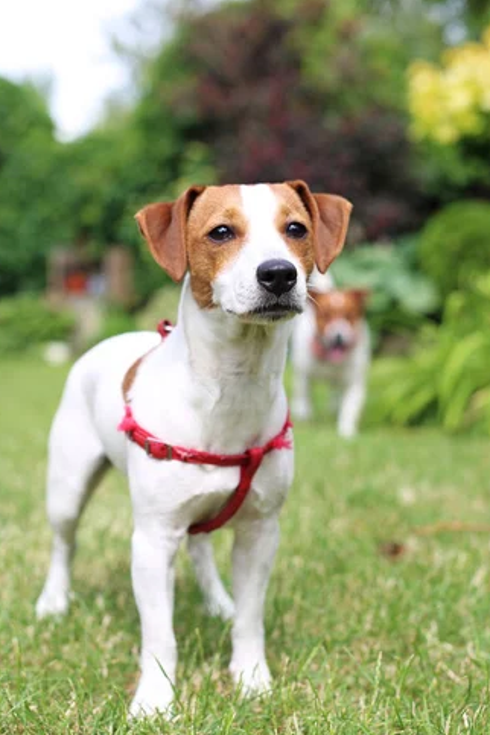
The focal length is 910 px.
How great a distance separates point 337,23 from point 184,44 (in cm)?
253

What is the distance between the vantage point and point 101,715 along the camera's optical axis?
2107mm

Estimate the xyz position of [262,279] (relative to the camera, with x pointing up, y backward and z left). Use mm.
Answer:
(197, -2024, -39)

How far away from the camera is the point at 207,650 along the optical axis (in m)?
2.72

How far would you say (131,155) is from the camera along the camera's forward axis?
16237 millimetres

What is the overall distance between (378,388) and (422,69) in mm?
5963

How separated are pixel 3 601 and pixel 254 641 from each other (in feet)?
3.08

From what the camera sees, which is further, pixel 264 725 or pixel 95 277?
pixel 95 277

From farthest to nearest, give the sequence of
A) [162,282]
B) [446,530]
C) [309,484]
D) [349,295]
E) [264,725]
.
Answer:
1. [162,282]
2. [349,295]
3. [309,484]
4. [446,530]
5. [264,725]

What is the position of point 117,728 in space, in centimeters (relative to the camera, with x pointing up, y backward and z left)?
(-81, -202, 28)

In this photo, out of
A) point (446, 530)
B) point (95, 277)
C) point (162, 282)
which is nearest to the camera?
point (446, 530)

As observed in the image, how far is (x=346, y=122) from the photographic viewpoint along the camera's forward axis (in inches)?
514

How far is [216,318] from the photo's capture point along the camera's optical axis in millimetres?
2238

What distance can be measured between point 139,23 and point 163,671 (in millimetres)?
28034

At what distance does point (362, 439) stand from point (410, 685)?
164 inches

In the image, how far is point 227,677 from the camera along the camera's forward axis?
8.22 ft

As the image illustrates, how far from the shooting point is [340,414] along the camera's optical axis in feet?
25.0

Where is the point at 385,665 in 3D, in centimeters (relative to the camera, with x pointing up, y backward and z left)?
(-83, -251, -39)

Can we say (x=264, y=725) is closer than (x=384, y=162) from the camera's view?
Yes

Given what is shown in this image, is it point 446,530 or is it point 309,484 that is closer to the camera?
point 446,530

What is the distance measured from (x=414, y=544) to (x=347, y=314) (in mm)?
3597

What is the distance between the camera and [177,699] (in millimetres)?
2164

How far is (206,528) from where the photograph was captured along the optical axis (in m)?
2.48
